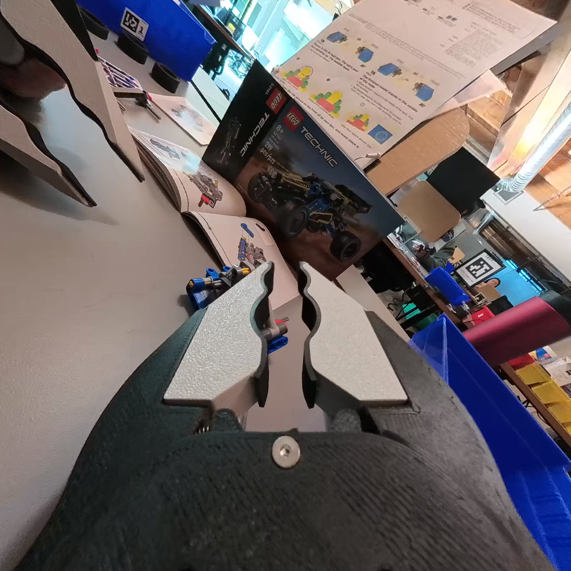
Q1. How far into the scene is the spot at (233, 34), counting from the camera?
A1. 330.3 cm

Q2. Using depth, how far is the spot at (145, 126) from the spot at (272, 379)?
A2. 34.1 cm

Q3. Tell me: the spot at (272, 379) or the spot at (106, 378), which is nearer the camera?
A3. the spot at (106, 378)

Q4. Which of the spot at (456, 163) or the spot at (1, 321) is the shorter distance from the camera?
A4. the spot at (1, 321)

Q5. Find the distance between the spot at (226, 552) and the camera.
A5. 3.8 cm

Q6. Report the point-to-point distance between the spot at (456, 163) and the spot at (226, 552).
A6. 170.4 cm

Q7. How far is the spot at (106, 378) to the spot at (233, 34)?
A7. 478.2 cm

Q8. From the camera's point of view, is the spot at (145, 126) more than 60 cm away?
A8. no

